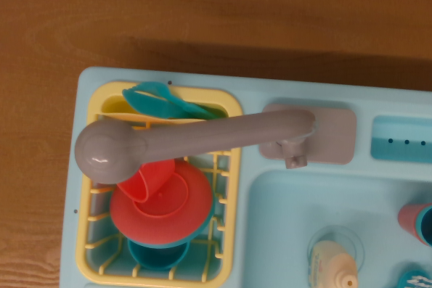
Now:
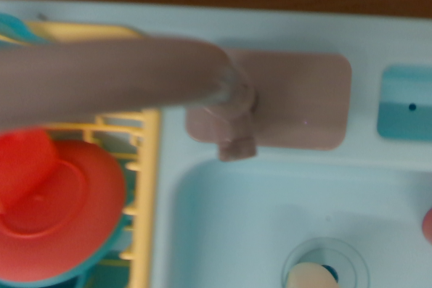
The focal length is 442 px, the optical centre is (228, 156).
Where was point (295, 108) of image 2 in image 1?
[325, 140]
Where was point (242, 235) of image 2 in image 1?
[281, 223]
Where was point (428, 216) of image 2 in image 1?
[401, 210]
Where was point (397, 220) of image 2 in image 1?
[382, 213]
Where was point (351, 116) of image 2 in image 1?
[356, 145]
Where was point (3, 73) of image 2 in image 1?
[255, 125]
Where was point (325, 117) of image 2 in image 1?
[342, 145]
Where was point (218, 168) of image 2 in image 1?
[266, 178]
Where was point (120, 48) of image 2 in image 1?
[285, 116]
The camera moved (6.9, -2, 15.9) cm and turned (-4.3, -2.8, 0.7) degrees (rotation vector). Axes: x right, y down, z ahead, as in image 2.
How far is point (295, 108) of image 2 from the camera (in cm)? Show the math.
Match in image 1: (325, 140)
Lens distortion: small
With the camera's turn undone = (325, 140) rotated by (4.3, 2.8, -0.7) degrees = (348, 105)
Parallax in x = 348 - 295 = 53 px
Pixels from centre = 348 - 228 = 120 px
Depth = (focal length * move right - pixels from centre * move ahead) / parallax = (442 * 6.9 - 120 * 15.9) / 53 = (3049.8 - 1908) / 53 = 1141.8 / 53 = 21.5 cm
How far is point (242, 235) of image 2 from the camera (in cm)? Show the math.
Match in image 1: (281, 223)
Lens distortion: small
With the camera's turn undone = (281, 223) rotated by (4.3, 2.8, -0.7) degrees = (303, 189)
Parallax in x = 303 - 242 = 61 px
Pixels from centre = 303 - 228 = 75 px
Depth = (focal length * move right - pixels from centre * move ahead) / parallax = (442 * 6.9 - 75 * 15.9) / 61 = (3049.8 - 1192.5) / 61 = 1857.3 / 61 = 30.4 cm
